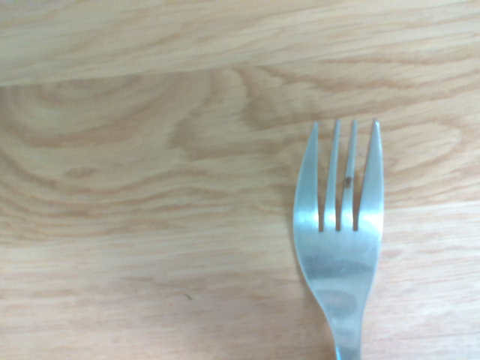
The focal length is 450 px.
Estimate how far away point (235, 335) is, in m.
0.142
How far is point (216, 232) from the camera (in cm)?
14.3
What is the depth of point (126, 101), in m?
0.143
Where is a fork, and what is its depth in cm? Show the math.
Position in the image: (337, 259)
Edge pixels: (295, 239), (380, 240)
Size in the image = √((380 − 295)² + (240 − 239)²) = 85 px
Physical size ≈ 2.7 cm
Depth = focal length × physical size ÷ size in the image = 450 × 2.7 ÷ 85 = 14.3 cm
